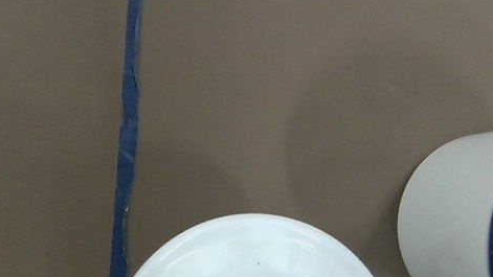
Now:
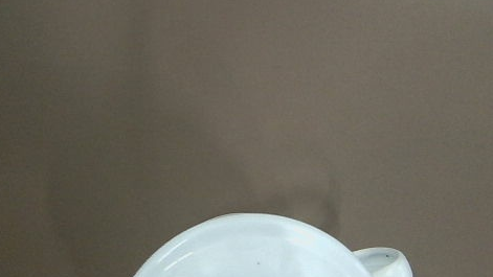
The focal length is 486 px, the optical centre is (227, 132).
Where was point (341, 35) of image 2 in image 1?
out of view
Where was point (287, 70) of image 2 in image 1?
out of view
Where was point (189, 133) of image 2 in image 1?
[426, 28]
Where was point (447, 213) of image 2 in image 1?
out of view
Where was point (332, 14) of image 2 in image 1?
out of view
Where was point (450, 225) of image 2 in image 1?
out of view
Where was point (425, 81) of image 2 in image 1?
out of view
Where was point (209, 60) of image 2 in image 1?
out of view
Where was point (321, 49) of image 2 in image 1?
out of view
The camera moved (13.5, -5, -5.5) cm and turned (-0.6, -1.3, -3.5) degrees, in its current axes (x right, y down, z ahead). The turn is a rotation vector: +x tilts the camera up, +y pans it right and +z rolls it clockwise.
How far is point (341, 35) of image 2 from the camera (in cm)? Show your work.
In image 1: out of view, so can't triangulate
Depth: about 30.9 cm
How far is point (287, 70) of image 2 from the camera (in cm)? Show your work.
In image 1: out of view, so can't triangulate
Depth: about 30.7 cm
